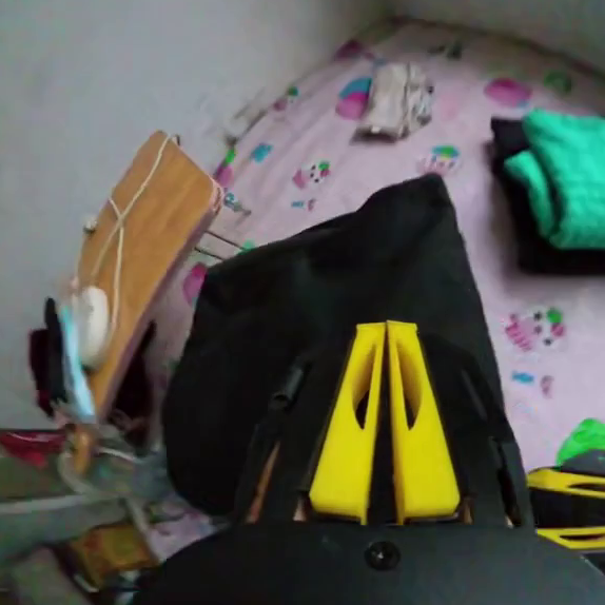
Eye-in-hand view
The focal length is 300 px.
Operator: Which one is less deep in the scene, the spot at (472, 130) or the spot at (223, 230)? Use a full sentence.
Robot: Checking the spot at (472, 130) against the spot at (223, 230), the one with less depth is the spot at (472, 130).
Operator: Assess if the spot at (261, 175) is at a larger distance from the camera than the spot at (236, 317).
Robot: yes
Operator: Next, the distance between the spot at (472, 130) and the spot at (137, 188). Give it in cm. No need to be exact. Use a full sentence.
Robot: From the spot at (472, 130) to the spot at (137, 188) it is 103 cm.
